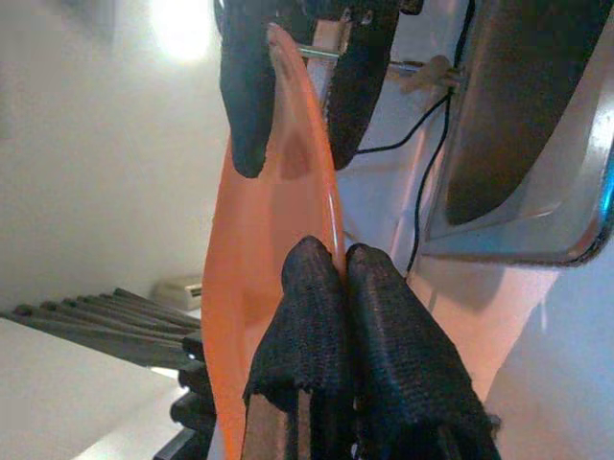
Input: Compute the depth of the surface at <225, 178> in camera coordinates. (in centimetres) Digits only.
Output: 25.0
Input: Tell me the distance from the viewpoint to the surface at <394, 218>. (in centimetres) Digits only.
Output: 60.1
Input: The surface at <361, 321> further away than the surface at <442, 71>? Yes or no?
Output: no
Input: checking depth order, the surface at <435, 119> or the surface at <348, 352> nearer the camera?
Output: surface at <348, 352>
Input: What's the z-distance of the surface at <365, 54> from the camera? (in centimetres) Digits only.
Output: 14.6
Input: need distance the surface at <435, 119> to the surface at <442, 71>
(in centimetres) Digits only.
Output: 7.4
